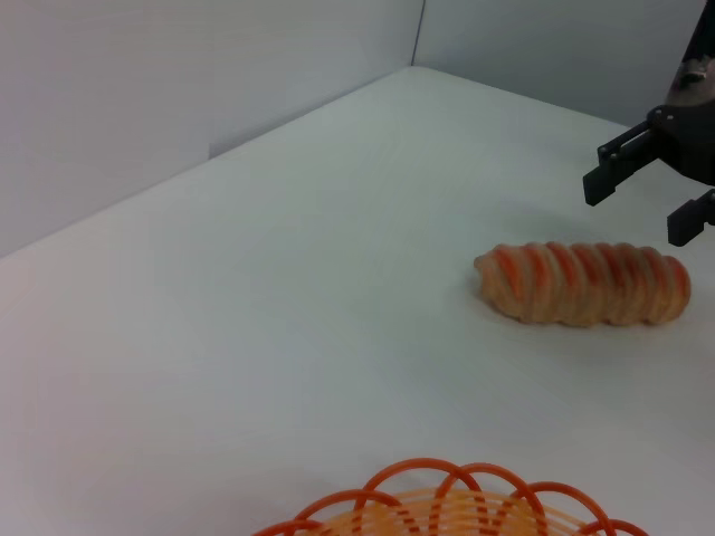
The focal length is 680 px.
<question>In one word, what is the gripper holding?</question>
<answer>Nothing</answer>
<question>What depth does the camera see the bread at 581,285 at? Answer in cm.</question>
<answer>41.0 cm</answer>
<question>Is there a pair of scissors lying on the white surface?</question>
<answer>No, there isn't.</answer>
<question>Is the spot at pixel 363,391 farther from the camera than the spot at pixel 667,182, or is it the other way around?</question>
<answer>the spot at pixel 667,182</answer>
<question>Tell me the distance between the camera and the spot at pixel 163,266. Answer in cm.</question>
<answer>42.5 cm</answer>
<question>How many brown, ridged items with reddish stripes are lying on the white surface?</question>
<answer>Just one.</answer>
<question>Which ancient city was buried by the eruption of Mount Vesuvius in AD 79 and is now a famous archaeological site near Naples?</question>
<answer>The Roman city of Pompeii was buried by the eruption.</answer>
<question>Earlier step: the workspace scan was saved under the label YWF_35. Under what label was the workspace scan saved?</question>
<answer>YWF_35</answer>
